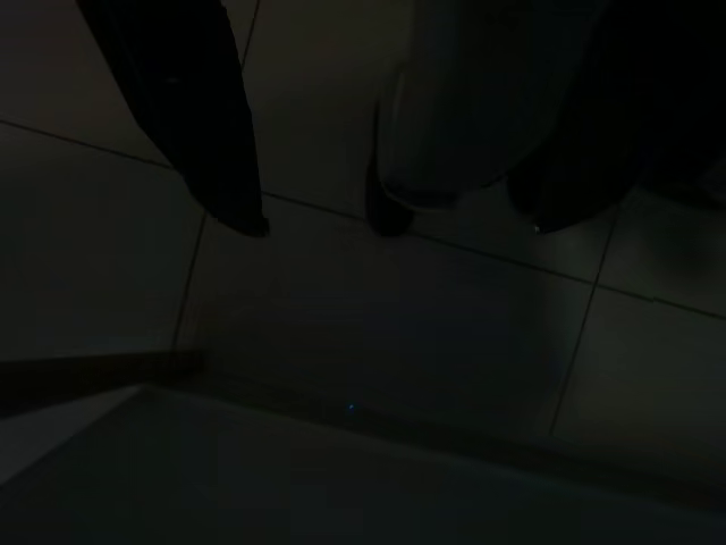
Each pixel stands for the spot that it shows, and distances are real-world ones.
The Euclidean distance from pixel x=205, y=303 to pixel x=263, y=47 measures 362 millimeters.
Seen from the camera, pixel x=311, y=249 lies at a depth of 645 millimeters.
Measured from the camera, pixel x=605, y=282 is 664 millimeters away.
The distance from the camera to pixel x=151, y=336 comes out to 652 millimeters.
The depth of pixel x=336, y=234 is 643 millimeters.
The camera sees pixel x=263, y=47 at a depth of 603 millimeters.
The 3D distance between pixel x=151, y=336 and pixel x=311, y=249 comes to 265 millimeters.
